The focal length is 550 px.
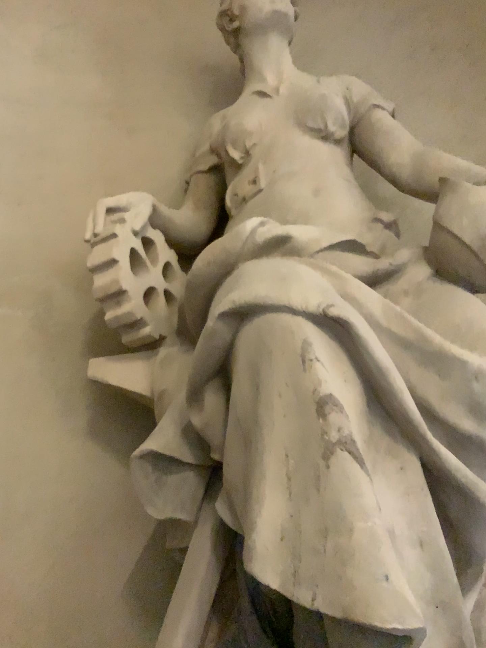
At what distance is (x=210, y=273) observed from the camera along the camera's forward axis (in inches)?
63.4

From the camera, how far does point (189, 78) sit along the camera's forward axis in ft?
9.97

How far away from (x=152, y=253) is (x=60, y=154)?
2.88 ft

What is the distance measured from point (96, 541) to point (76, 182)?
1.56m

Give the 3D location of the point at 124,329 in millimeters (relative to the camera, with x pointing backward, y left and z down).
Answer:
(-1809, 398, 23)

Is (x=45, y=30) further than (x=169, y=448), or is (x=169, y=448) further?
(x=45, y=30)

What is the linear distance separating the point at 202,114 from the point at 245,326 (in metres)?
2.07

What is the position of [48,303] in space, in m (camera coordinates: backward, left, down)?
(-2.27, 0.82, -0.08)

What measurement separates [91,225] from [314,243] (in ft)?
2.53

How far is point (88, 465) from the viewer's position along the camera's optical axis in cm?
215

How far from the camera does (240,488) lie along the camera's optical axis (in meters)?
1.22

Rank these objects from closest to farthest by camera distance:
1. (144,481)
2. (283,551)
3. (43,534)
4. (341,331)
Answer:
(283,551) < (341,331) < (144,481) < (43,534)

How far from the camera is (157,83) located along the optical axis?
2.93 m

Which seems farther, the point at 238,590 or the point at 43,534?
the point at 43,534

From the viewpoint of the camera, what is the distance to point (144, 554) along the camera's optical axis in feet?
6.97

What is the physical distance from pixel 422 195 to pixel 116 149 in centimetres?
151

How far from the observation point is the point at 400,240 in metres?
2.11

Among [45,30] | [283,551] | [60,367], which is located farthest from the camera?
[45,30]

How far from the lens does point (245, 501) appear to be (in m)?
1.15

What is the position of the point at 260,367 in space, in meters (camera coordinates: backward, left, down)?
(-1.16, -0.04, 0.10)

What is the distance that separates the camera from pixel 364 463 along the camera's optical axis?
1.03 meters

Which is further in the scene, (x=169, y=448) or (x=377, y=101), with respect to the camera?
(x=377, y=101)

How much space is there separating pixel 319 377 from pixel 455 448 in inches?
20.4
